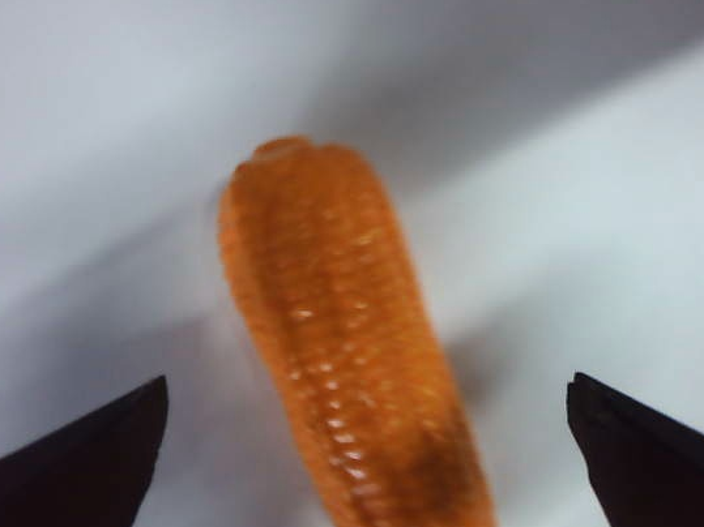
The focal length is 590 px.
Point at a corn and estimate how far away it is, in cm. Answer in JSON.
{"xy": [321, 278], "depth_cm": 13.5}
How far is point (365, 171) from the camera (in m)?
0.157
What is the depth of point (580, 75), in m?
0.207
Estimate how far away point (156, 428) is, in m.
0.130
